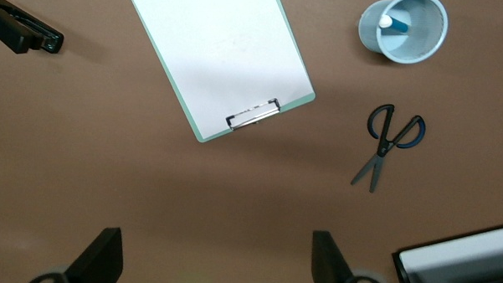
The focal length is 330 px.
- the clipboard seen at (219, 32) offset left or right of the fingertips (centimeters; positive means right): -2.1
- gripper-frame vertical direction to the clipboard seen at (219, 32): up
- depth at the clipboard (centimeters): 53.1
